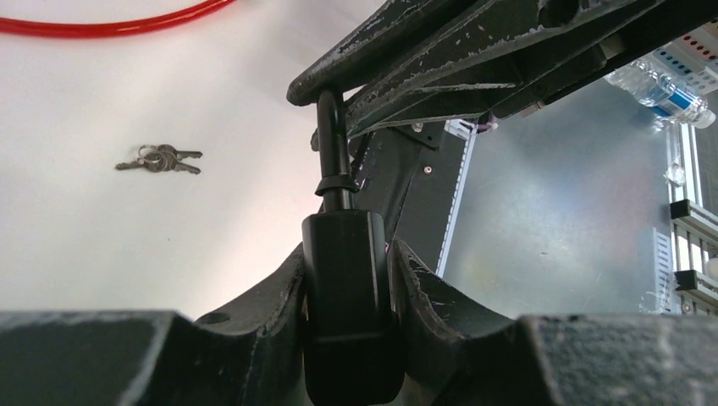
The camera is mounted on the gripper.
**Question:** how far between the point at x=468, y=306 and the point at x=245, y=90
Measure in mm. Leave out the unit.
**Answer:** 364

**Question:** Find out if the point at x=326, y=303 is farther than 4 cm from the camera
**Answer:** Yep

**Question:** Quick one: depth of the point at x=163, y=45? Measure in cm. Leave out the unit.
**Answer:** 36.5

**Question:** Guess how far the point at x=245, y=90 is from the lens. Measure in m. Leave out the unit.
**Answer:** 0.382

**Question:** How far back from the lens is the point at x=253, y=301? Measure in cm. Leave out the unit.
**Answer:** 8.4

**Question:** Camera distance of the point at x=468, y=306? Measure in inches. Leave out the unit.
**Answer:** 3.2

